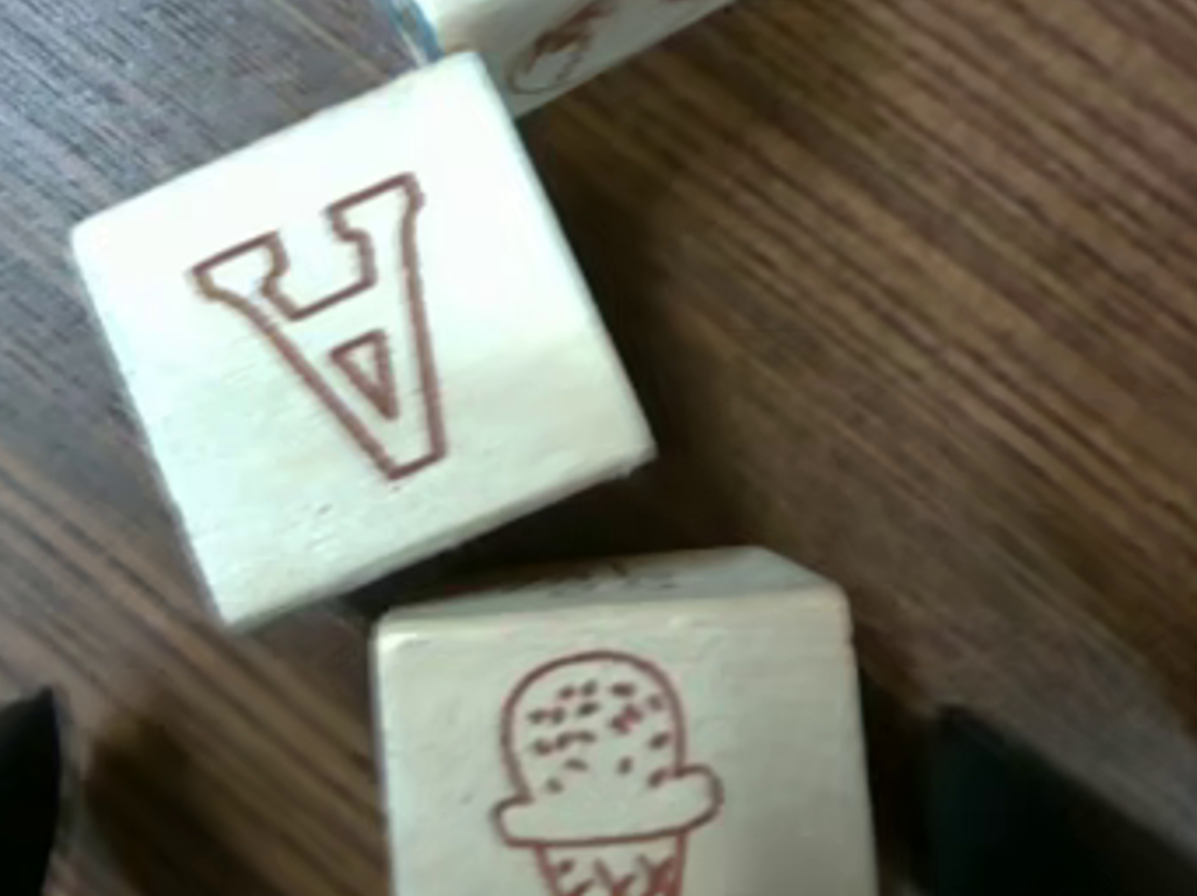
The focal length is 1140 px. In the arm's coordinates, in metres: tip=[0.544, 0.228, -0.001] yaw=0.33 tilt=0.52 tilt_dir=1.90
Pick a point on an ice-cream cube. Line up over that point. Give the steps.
Ice-cream cube: at (628, 764)
Spot straight below the gripper: (487, 759)
Gap right in the picture ≈ 0.008 m
Gap up in the picture ≈ 0.006 m
Picture right, in the arm's axes = (cos(yaw), sin(yaw)) = (cos(0.33), sin(0.33)) = (0.946, 0.324)
Picture up, in the arm's axes = (-sin(yaw), cos(yaw)) = (-0.324, 0.946)
Move = gap right * picture right + gap up * picture up = 0.008 * (0.946, 0.324) + 0.006 * (-0.324, 0.946) = (0.006, 0.008) m
New position = tip + move = (0.544, 0.228) + (0.006, 0.008) = (0.550, 0.236) m
Distance to move = sqrt(0.006^2 + 0.008^2) = 0.010 m
Lined up to begin with (within 0.02 m)? 0.010 < 0.02, so yes
